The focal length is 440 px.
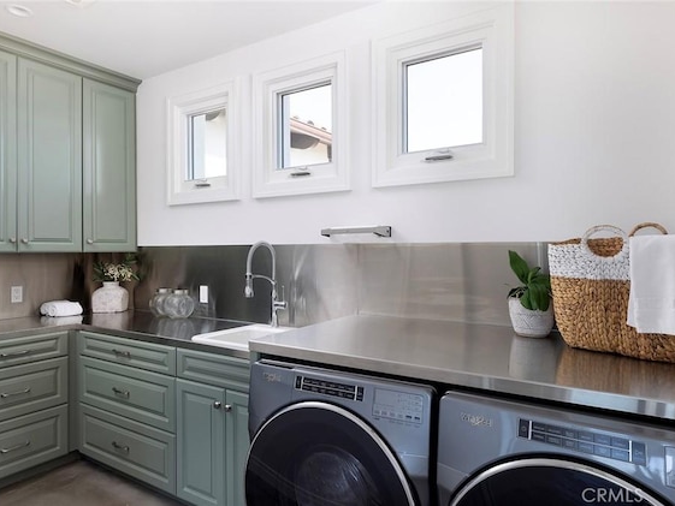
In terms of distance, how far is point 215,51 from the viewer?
2.68 meters

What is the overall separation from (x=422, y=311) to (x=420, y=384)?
31.9 inches

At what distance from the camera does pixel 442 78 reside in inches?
83.8

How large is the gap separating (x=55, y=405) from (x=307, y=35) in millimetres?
2545

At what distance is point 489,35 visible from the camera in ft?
6.34

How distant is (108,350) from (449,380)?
1.97 metres

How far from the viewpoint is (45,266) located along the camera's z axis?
298 centimetres

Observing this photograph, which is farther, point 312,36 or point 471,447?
point 312,36

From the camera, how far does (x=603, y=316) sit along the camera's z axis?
1.44 meters

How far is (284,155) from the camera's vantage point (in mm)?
2589

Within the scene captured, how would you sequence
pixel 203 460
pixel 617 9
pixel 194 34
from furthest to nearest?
1. pixel 194 34
2. pixel 203 460
3. pixel 617 9

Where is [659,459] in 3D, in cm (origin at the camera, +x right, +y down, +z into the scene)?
(68, 44, 95)

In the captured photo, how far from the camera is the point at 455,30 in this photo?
6.56 feet

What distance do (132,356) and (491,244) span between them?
6.18 ft

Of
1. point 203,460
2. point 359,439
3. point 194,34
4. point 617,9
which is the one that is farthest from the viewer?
point 194,34

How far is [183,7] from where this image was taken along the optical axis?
2178 mm

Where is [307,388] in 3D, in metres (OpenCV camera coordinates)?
(-0.10, 0.45, 1.45)

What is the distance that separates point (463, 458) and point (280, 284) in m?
1.55

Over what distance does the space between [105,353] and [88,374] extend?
0.71 feet

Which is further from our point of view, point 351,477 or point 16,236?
point 16,236

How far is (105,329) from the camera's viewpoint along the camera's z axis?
242 centimetres

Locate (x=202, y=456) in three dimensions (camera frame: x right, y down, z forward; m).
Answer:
(-0.63, 0.95, 2.04)

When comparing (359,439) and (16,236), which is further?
(16,236)
